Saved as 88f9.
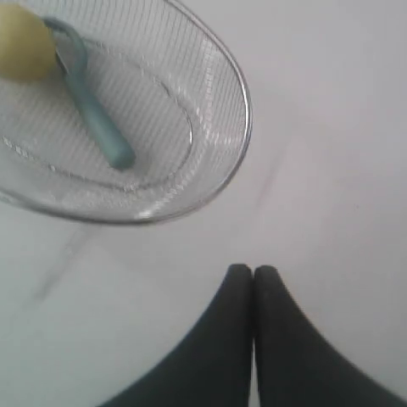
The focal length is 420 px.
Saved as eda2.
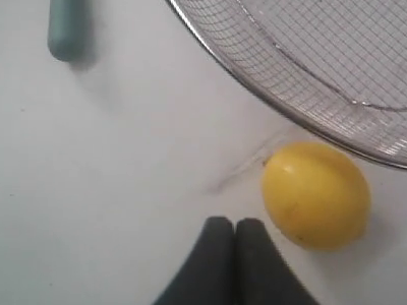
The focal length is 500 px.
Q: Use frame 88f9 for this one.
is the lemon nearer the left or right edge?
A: Left.
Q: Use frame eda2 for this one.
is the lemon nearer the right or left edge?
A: Right.
